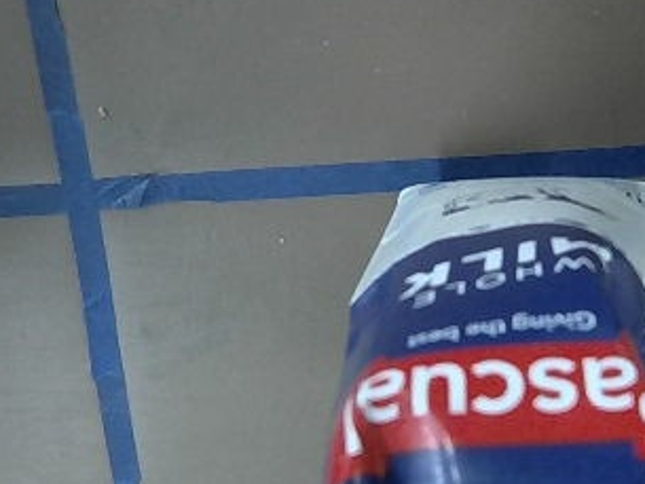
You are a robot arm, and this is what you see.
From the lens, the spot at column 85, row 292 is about 33.1 centimeters away.
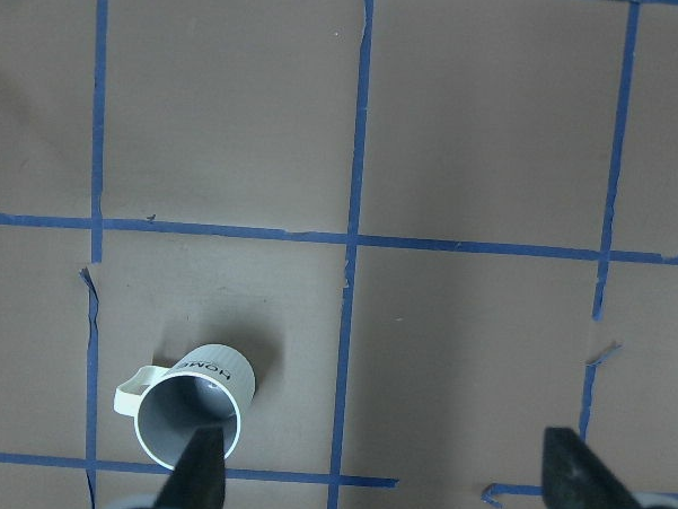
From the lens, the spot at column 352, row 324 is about 50.4 centimeters away.
